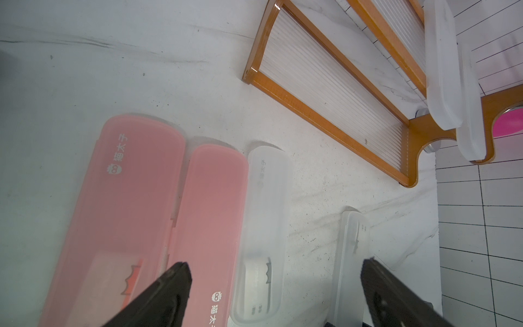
- distance from fingertips to the pink case at x=113, y=254? In cm, please. Reply in plain English.
- Measured at the fingertips, my distance to the pink case at x=113, y=254 is 17.4 cm.
